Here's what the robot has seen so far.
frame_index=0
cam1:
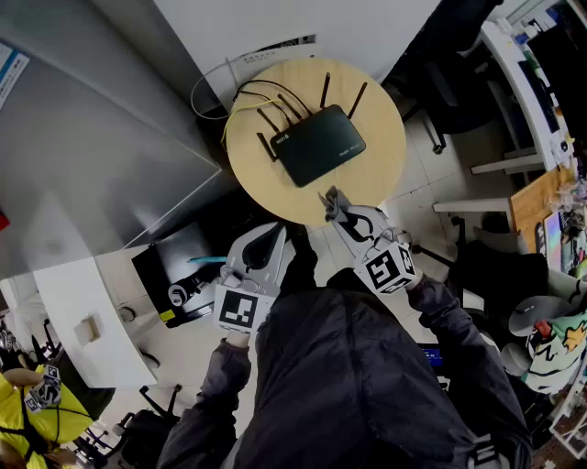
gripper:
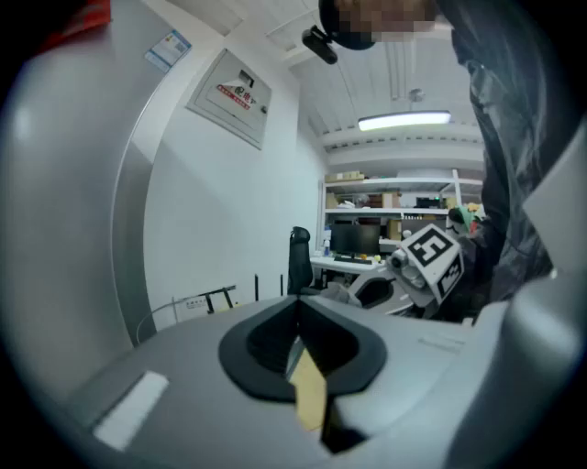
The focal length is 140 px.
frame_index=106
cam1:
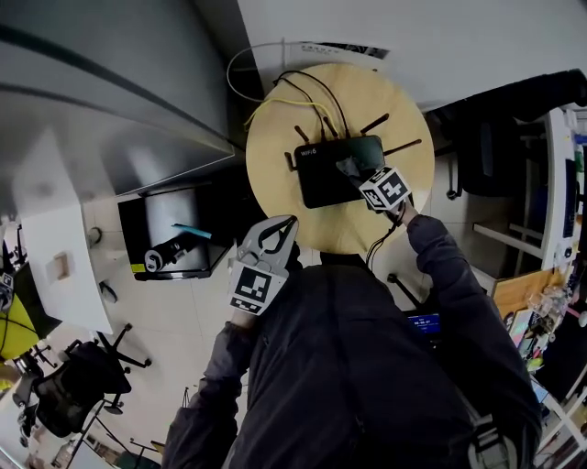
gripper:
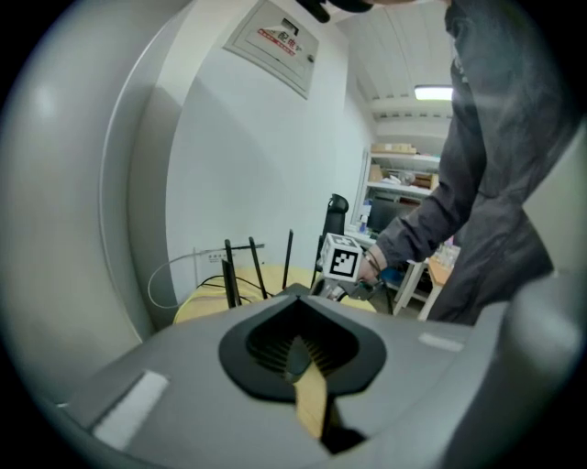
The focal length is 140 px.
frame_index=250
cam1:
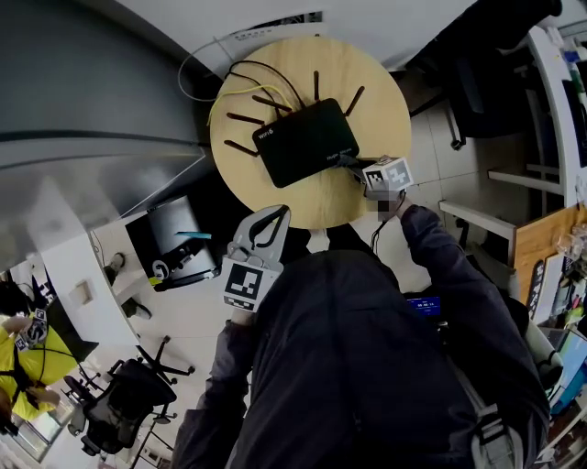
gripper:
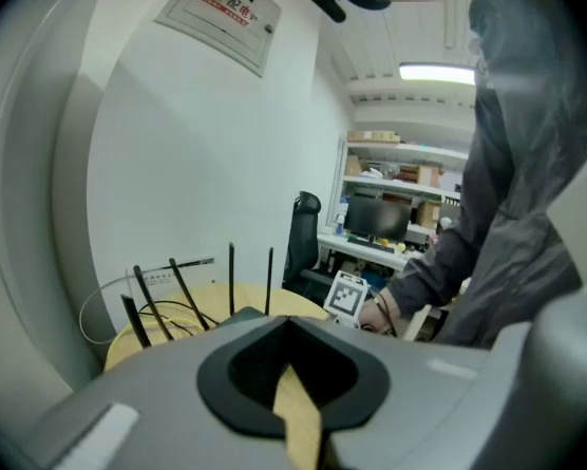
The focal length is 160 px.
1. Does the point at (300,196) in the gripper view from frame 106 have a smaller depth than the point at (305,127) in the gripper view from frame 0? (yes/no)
yes
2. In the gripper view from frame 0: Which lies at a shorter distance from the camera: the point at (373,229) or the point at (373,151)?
point at (373,229)
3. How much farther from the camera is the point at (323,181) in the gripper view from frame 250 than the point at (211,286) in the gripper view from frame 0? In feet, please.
3.5
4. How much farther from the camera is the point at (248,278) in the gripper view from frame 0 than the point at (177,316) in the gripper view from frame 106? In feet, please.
1.5
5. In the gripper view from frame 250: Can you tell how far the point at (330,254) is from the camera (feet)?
5.5
